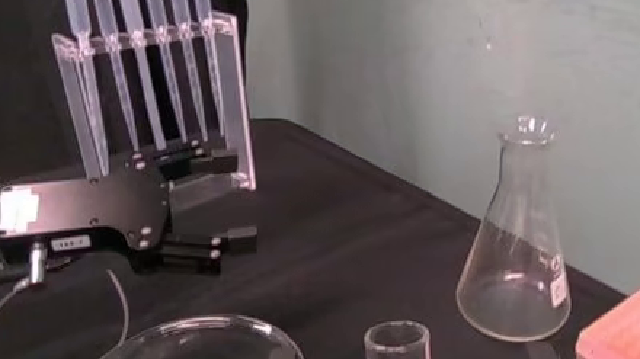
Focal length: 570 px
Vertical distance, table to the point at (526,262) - 2.6 inches
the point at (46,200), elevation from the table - 5.1 inches
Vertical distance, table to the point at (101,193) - 5.0 inches
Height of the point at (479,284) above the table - 1.7 inches
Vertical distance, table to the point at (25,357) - 0.0 inches
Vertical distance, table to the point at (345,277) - 0.0 inches
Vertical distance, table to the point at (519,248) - 3.0 inches
